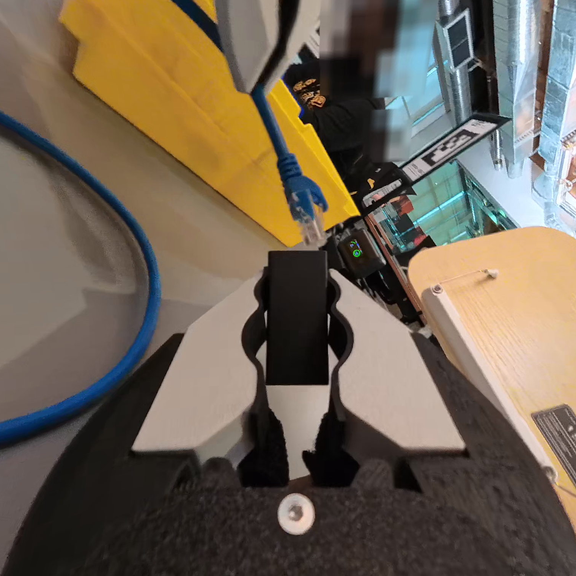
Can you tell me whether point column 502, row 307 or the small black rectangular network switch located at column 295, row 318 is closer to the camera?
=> Looks like the small black rectangular network switch located at column 295, row 318.
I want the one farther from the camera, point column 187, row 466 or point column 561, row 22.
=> Point column 561, row 22 lies farther out.
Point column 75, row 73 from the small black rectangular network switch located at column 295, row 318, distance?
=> 240 mm or so.
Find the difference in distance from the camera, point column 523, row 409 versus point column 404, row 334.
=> By about 188 mm.
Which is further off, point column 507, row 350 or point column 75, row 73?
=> The farther one is point column 507, row 350.
